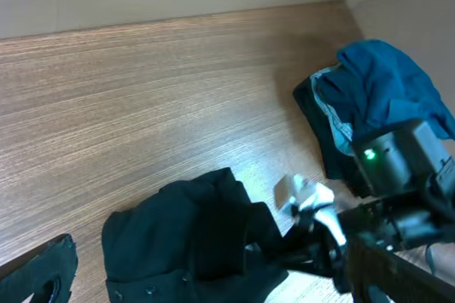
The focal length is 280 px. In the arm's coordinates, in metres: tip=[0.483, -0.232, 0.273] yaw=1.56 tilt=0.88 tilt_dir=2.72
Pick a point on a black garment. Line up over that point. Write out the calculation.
Black garment: pixel (180, 259)
Where the gripper would land: (111, 245)
Error right in the picture: about 0.083 m
Error up in the picture: about -0.016 m
Picture right, in the arm's axes = (cos(yaw), sin(yaw)) = (cos(1.56), sin(1.56)) = (0.011, 1.000)
Picture up, in the arm's axes = (-sin(yaw), cos(yaw)) = (-1.000, 0.011)
Move = error right * picture right + error up * picture up = 0.083 * (0.011, 1.000) + (-0.016) * (-1.000, 0.011) = (0.017, 0.083) m
Goal = tip + move = (0.483, -0.232) + (0.017, 0.083) = (0.500, -0.149) m
Length of the move = sqrt(0.017^2 + 0.083^2) = 0.085 m
Lined up to begin with (within 0.02 m)? 0.085 >= 0.02, so no
